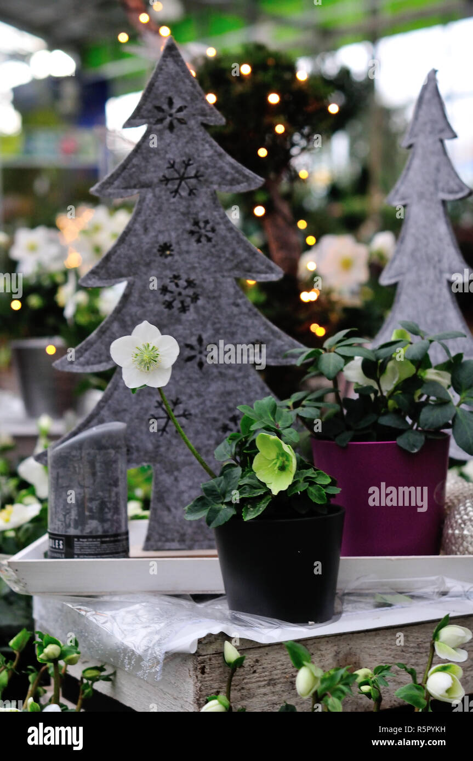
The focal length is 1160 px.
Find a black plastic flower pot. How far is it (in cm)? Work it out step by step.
Location: (281, 565)
Edges: (221, 567), (338, 564)
Size in pixels = √((338 − 221)² + (567 − 564)²) = 117 px
Real size ≈ 10.4 cm
Depth = focal length × real size ÷ size in pixels = 1160 × 10.4 ÷ 117 = 103.1 cm
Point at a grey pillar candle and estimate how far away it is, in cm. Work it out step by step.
Location: (89, 494)
Edges: (83, 556), (97, 425)
Size in pixels = √((97 − 83)² + (556 − 425)²) = 132 px
Real size ≈ 13.0 cm
Depth = focal length × real size ÷ size in pixels = 1160 × 13.0 ÷ 132 = 114.2 cm
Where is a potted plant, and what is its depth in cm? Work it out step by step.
Location: (273, 520)
Edges: (248, 407), (294, 622)
Size in pixels = √((294 − 248)² + (622 − 407)²) = 220 px
Real size ≈ 19.5 cm
Depth = focal length × real size ÷ size in pixels = 1160 × 19.5 ÷ 220 = 102.8 cm
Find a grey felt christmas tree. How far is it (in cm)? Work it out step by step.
Location: (178, 294)
Edges: (170, 39), (178, 545)
Size in pixels = √((178 − 170)² + (545 − 39)²) = 506 px
Real size ≈ 54.3 cm
Depth = focal length × real size ÷ size in pixels = 1160 × 54.3 ÷ 506 = 124.5 cm
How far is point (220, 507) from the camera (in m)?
1.027
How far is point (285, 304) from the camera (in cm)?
158.8
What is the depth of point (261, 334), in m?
1.249
